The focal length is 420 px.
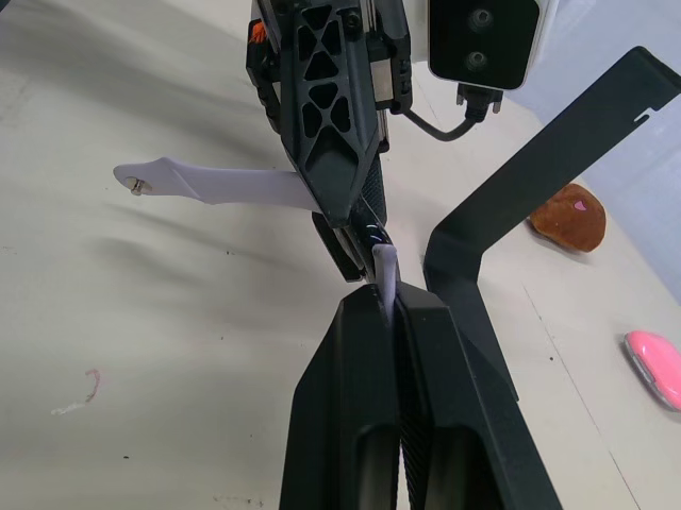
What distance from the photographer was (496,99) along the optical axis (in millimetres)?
193

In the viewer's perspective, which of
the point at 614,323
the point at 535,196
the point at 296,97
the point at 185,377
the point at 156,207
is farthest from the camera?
the point at 614,323

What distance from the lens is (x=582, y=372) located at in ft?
1.06

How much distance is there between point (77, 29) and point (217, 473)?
0.27 meters

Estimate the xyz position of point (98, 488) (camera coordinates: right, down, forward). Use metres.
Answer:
(-0.071, 0.069, 0.121)

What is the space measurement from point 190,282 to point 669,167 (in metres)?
0.97

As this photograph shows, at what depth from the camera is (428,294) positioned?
8.4cm

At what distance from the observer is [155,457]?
133mm

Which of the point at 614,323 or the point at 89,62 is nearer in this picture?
the point at 89,62

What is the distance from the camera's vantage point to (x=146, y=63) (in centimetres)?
26.4

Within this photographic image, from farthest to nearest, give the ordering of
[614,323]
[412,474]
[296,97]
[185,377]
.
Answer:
[614,323] > [185,377] > [296,97] > [412,474]

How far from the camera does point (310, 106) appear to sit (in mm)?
120

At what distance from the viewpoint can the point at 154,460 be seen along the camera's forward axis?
13.2 cm

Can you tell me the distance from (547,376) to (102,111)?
326 millimetres

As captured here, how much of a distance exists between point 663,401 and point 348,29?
422 millimetres

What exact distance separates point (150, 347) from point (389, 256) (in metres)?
0.11

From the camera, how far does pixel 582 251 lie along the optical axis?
0.48 metres

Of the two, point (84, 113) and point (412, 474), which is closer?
point (412, 474)

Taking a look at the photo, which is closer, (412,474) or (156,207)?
(412,474)

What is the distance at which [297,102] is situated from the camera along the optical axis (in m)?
0.12

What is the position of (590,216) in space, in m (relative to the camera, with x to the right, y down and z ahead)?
(0.279, -0.042, 0.460)

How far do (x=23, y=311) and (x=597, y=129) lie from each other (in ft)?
0.95

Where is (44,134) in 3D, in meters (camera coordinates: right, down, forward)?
(-0.135, -0.055, 0.188)
